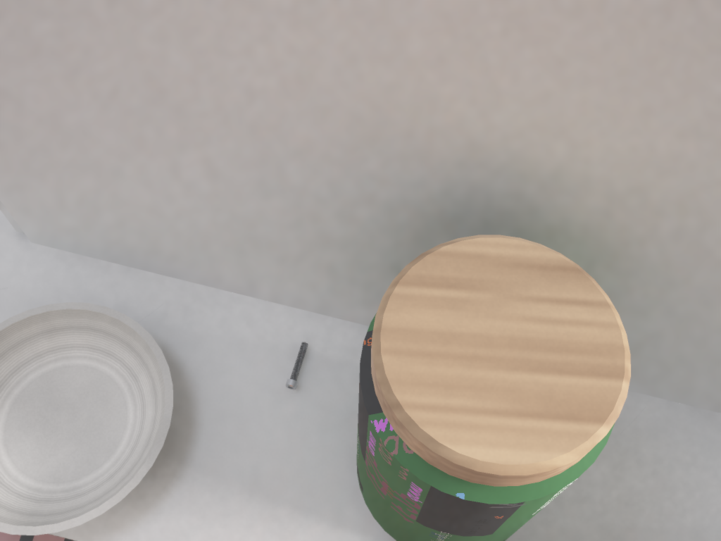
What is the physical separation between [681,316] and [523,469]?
0.358ft

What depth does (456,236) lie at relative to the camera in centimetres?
24.3

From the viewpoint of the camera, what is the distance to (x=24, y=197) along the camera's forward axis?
0.988 feet

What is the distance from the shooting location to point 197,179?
0.835ft

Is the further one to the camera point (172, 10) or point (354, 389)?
point (354, 389)

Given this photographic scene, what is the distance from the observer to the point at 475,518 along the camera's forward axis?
203mm

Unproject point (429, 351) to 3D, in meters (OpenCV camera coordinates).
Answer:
(0.017, 0.019, 0.183)

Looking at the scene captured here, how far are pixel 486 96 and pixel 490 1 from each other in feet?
0.095

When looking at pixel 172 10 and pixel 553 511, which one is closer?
pixel 172 10

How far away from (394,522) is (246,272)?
0.377 feet

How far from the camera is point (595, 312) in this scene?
0.618ft

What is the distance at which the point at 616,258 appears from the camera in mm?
230

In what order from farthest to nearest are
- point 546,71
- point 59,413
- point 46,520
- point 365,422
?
point 59,413
point 46,520
point 365,422
point 546,71

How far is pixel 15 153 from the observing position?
27.2 centimetres

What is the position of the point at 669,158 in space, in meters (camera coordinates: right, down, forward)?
(0.076, -0.027, 0.187)

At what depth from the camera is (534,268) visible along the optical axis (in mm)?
194

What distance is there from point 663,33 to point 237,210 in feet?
0.507
